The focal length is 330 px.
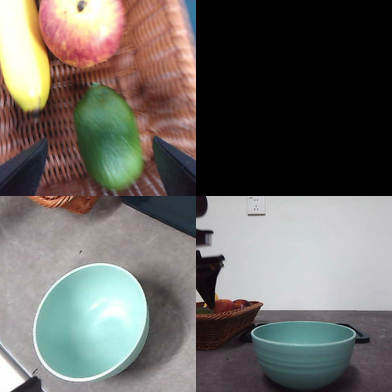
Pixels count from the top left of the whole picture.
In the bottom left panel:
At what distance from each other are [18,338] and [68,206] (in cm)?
17.7

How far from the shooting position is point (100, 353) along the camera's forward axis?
13.80 inches

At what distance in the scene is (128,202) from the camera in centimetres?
42.5

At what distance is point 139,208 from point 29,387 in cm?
34.0

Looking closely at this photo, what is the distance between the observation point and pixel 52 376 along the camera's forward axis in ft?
1.222

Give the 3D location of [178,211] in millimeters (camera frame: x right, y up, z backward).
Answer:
(95, 97, -385)

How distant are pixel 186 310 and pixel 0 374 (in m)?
0.233

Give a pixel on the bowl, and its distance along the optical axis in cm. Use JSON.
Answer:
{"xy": [89, 323], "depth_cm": 37.5}

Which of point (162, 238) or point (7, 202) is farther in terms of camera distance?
point (7, 202)

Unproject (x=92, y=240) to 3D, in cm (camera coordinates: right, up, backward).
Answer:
(-0.6, 6.9, -43.0)

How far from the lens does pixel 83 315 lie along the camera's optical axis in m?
0.376

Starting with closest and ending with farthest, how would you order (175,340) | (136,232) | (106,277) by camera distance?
1. (175,340)
2. (106,277)
3. (136,232)

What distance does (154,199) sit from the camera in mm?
408

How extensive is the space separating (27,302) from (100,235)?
12.8cm

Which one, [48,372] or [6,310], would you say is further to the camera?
[6,310]

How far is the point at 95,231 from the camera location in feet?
1.426

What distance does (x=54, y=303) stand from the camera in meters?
0.354

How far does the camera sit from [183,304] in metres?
0.339
